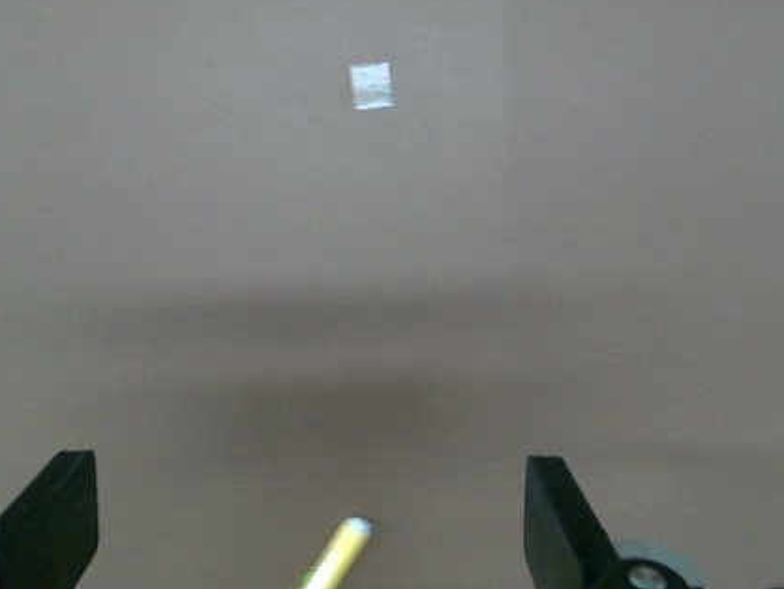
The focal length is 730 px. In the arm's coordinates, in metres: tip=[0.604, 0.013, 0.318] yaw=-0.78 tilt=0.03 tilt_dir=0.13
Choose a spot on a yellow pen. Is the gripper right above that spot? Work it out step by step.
Yellow pen: pixel (325, 576)
Going straight down, the gripper lands at: (335, 257)
Error right in the picture ≈ -0.011 m
Error up in the picture ≈ -0.215 m
Picture right, in the arm's axes = (cos(yaw), sin(yaw)) = (cos(-0.78), sin(-0.78)) = (0.711, -0.703)
Picture up, in the arm's axes = (-sin(yaw), cos(yaw)) = (0.703, 0.711)
Move = error right × picture right + error up × picture up = -0.011 × (0.711, -0.703) + (-0.215) × (0.703, 0.711) = (-0.159, -0.145) m
Target = tip + move = (0.604, 0.013) + (-0.159, -0.145) = (0.445, -0.132) m
Distance to move = √((-0.159)² + (-0.145)²) = 0.215 m
Lined up (within 0.02 m)? 0.215 ≥ 0.02, so no
